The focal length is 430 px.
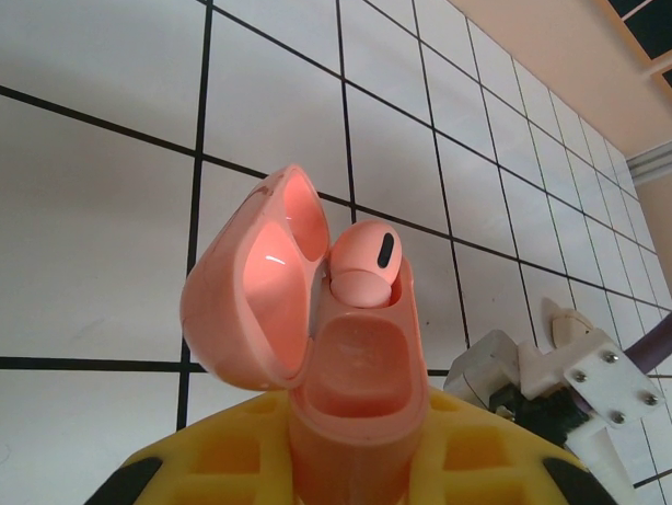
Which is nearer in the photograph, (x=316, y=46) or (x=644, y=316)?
(x=316, y=46)

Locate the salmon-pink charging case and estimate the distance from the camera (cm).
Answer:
[350, 394], 6.7 cm

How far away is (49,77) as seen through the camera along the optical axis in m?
0.18

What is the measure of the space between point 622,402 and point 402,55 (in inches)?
13.14

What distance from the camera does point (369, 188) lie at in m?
0.29

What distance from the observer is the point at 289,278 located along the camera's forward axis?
0.08m

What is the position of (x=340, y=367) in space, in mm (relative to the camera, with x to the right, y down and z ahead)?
(1, 19, 71)

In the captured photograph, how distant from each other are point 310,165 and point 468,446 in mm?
208

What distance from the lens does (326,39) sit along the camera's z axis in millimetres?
307

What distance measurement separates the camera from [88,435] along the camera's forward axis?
147mm

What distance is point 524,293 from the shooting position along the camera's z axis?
1.247 ft

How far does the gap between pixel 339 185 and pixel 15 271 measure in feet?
0.56

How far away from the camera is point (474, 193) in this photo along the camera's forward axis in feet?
1.24

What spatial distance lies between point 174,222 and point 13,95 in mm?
75

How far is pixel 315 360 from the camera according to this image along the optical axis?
0.07 m

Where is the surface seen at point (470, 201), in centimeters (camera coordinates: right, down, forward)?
(11.4, -4.4, 36.8)

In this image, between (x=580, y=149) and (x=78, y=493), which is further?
(x=580, y=149)

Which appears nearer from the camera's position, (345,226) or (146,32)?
(146,32)

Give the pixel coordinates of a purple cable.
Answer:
[660,337]
